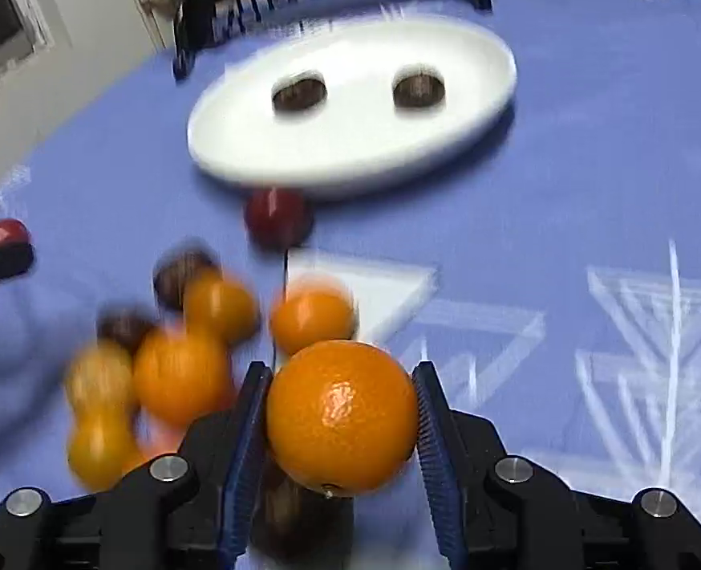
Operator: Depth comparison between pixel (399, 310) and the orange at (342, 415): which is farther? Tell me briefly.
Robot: Pixel (399, 310) is further away.
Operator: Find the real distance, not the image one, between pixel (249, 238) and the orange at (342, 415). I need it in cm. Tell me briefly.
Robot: Estimated: 22.4 centimetres.
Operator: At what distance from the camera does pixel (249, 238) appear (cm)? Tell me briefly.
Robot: Maybe 30.3 centimetres.
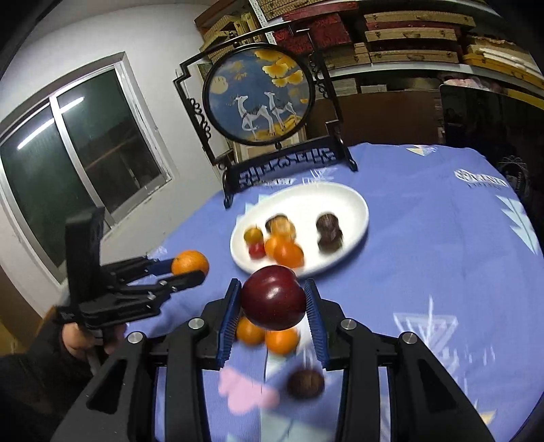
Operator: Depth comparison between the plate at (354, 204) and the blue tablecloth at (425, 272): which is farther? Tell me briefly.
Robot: The plate is further away.
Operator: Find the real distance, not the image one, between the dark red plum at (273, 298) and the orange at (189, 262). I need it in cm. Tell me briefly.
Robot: Estimated: 14.8 centimetres.
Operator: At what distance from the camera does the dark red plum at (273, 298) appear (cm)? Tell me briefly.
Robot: Maybe 10.6 centimetres.
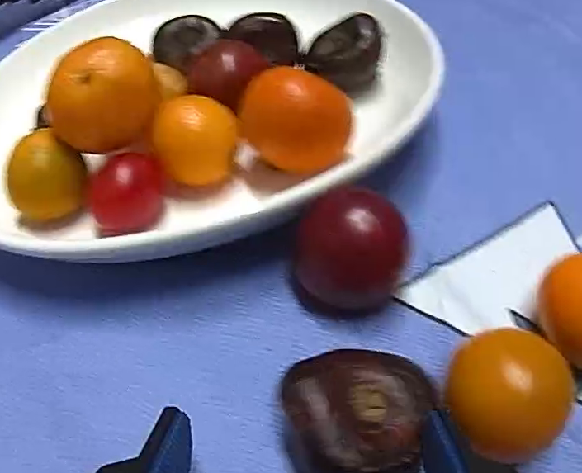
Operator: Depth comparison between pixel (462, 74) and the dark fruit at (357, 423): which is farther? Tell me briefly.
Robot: Pixel (462, 74) is further away.
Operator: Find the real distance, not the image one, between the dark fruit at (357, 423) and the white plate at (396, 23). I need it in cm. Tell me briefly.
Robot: Estimated: 21.9 centimetres.
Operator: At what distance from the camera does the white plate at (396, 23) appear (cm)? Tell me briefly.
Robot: Maybe 25.8 centimetres.
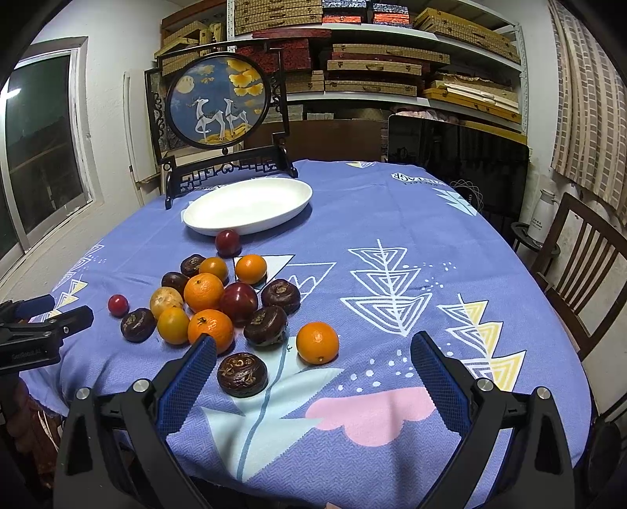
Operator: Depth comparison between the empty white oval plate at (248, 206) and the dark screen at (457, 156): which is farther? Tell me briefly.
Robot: The dark screen is further away.
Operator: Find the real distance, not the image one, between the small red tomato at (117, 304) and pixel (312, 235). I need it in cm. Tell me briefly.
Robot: Estimated: 30.8 centimetres.
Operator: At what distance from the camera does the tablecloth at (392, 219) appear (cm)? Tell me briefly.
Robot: Maybe 41.7 centimetres.
